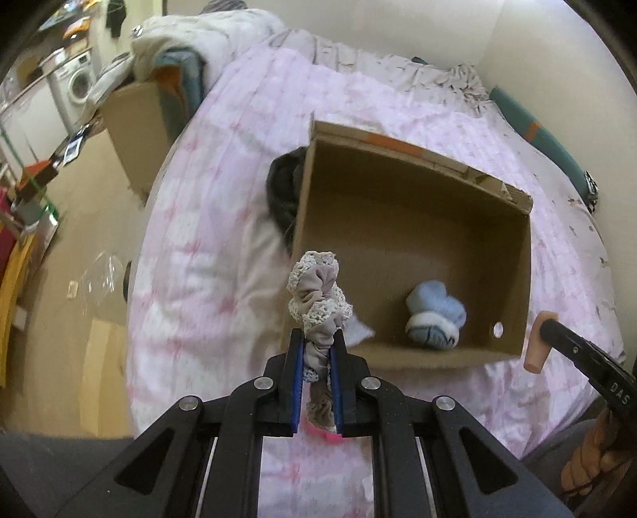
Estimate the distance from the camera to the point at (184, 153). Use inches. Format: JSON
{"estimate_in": 13.4}

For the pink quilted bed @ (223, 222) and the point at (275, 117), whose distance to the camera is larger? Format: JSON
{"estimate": "point at (275, 117)"}

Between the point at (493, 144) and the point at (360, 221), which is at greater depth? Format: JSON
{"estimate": "point at (493, 144)"}

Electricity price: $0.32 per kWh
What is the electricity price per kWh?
The electricity price is $0.32 per kWh.

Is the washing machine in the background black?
No, the washing machine is white.

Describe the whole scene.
A black gripper holds a bunched piece of lace-trimmed fabric above a bed with a pale checked cover. An open box with a rolled bundle inside sits on the bed. To the left, a cluttered floor leads to a washing machine in the background.

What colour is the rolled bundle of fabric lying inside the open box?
It is light blue and white.

